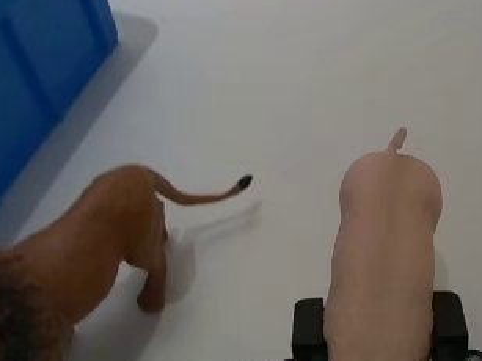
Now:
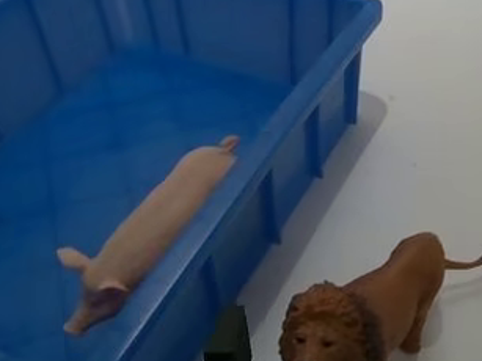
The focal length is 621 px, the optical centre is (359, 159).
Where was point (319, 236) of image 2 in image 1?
[55, 189]
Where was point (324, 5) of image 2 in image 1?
out of view
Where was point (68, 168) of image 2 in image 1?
out of view
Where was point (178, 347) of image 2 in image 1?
out of view
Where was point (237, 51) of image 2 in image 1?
out of view
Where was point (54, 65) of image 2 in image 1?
out of view
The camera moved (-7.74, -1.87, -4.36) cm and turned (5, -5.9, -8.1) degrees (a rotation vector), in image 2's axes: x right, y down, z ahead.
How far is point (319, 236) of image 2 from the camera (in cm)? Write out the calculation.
Match in image 1: (55, 189)
Lens distortion: small
Corrected for the turn = (55, 189) rotated by (-5, 5.9, 8.1) degrees = (124, 204)
Parallax in x = 124 − 319 = -195 px
Pixels from centre = 124 − 359 = -235 px
Depth = (focal length × move right − pixels from centre × move ahead) / parallax = (621 × (-7.74) − (-235) × (-4.36)) / (-195) = (-4806.54 − 1024.6) / (-195) = -5831.14 / (-195) = 29.9 cm
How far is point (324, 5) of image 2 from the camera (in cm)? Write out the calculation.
Match in image 1: out of view, so can't triangulate
Estimated depth ≈ 32.5 cm
